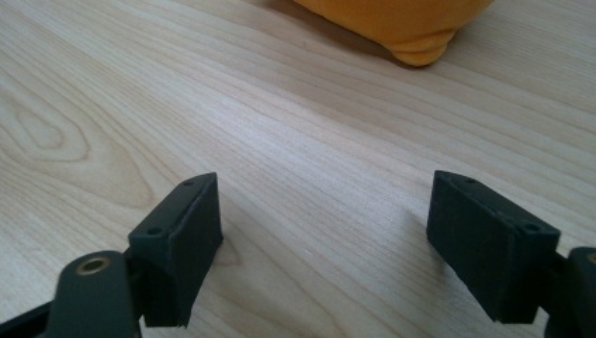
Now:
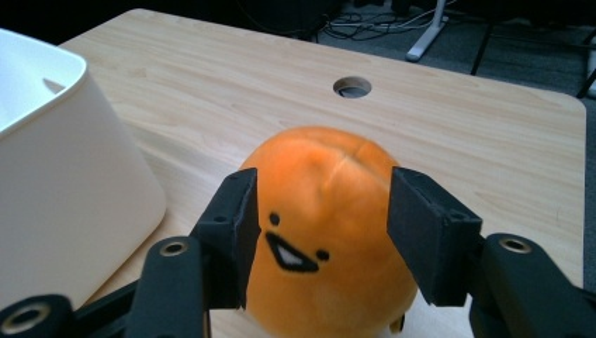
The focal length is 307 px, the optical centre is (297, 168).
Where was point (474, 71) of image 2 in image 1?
out of view
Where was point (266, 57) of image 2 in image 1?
out of view
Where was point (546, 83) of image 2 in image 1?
out of view
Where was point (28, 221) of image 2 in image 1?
out of view
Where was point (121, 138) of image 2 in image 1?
out of view
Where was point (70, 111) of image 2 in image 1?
out of view
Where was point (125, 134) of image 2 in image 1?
out of view
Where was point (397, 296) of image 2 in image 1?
moved
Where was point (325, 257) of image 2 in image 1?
moved
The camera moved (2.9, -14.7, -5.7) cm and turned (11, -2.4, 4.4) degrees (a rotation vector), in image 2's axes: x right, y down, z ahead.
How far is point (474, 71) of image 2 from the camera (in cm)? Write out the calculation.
Match in image 1: out of view, so can't triangulate
Depth ≈ 143.4 cm
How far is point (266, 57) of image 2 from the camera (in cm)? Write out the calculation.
Match in image 1: out of view, so can't triangulate
Depth ≈ 47.1 cm
